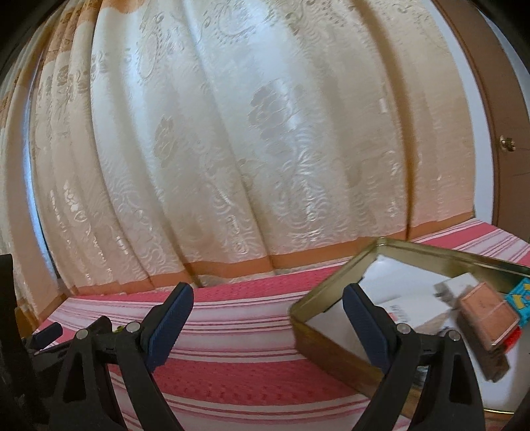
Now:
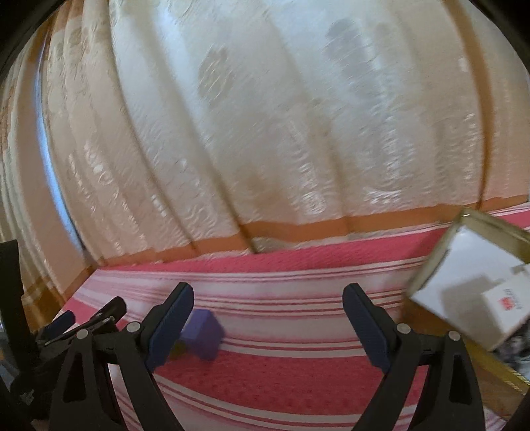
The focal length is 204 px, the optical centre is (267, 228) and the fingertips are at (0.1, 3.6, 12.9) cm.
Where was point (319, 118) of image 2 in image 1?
[244, 176]
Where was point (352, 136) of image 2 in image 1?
[269, 189]
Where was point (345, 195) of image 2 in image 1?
[267, 238]
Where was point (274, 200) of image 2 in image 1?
[210, 244]
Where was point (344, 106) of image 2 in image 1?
[262, 164]
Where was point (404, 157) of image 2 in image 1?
[315, 202]
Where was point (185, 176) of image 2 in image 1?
[141, 224]
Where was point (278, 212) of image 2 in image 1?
[213, 254]
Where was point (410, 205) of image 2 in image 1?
[328, 241]
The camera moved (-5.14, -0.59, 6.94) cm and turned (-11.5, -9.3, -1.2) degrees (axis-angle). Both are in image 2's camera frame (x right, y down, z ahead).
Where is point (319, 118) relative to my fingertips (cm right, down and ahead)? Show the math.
Same point in image 1: (244, 176)
Lens distortion: too large to triangulate
Depth by eye ~ 21.9 cm
Right of the camera ~ 6.4 cm
Down from the camera ~ -13.5 cm
From the fingertips = (right, down, depth) - fingertips = (6.4, -13.5, 21.9) - (0.1, 3.6, 12.9) = (6.3, -17.1, 9.0) cm
Between the fingers? no
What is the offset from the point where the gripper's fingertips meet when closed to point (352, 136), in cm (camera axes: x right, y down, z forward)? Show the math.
Same point in image 1: (269, 189)
Lens distortion: too large to triangulate
Depth by eye ~ 21.7 cm
Right of the camera ~ 10.5 cm
Down from the camera ~ -11.3 cm
From the fingertips = (right, down, depth) - fingertips = (10.5, -11.3, 21.7) - (0.1, 3.6, 12.9) = (10.4, -14.9, 8.8) cm
Between the fingers? no
